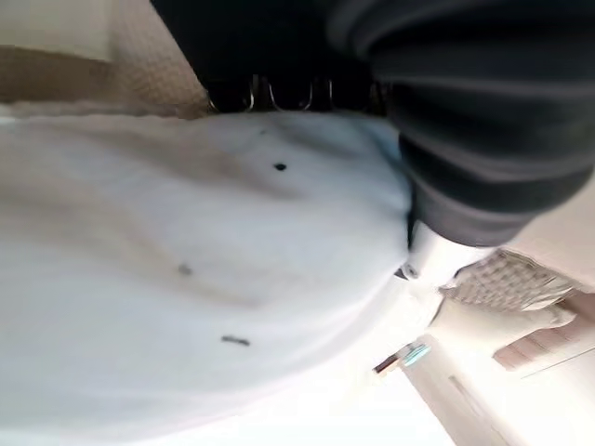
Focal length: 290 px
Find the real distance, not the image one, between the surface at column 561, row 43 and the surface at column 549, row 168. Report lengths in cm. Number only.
5.4
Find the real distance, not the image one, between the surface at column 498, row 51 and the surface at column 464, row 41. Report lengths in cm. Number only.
1.3
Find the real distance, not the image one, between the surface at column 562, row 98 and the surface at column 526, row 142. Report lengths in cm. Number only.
2.0
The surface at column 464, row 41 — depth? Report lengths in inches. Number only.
4.3
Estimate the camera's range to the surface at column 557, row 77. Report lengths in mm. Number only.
101
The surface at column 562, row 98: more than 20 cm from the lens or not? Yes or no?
no
